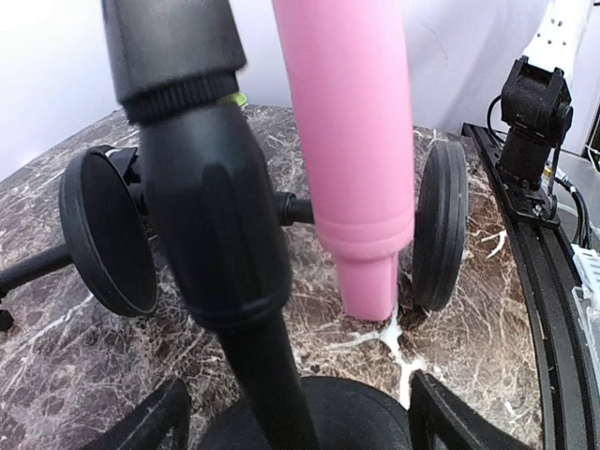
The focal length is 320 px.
Input: Compared with the surface at (x=154, y=402), is the surface at (x=505, y=366) closer to the camera? Write 1 for yes and 0 for no.
Output: 0
Input: How far is the surface at (x=517, y=173) from me, looking through this camera? Use centimetres.
Output: 32.6cm.
Input: the surface at (x=434, y=222) vs the surface at (x=284, y=254), which is further away
Output: The surface at (x=434, y=222) is more distant.
Input: Find the distance between the surface at (x=154, y=402) and the surface at (x=434, y=222). Use centimetres.
Output: About 14.7cm.
Input: What's the range from the camera to the surface at (x=491, y=135)? Use centimetres.
Output: Depth: 48.9cm.
Input: camera to the surface at (x=106, y=390) distance pls
Use centimetres.
Output: The depth is 15.7cm.
